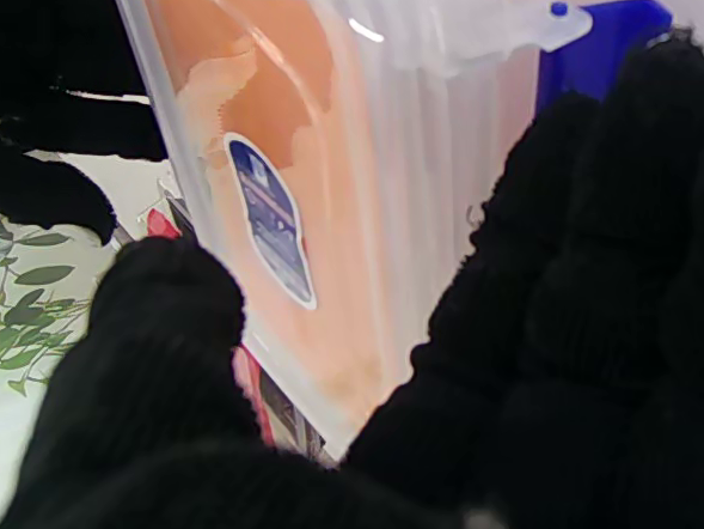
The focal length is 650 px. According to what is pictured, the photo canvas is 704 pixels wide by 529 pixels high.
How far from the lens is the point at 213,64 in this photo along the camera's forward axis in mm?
167

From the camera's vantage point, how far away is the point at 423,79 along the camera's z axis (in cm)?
11.5

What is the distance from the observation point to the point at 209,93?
0.585 ft

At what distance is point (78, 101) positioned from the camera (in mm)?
264

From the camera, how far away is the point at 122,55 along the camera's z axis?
25.6cm

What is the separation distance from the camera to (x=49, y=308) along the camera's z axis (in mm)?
844

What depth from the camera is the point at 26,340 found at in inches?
32.23
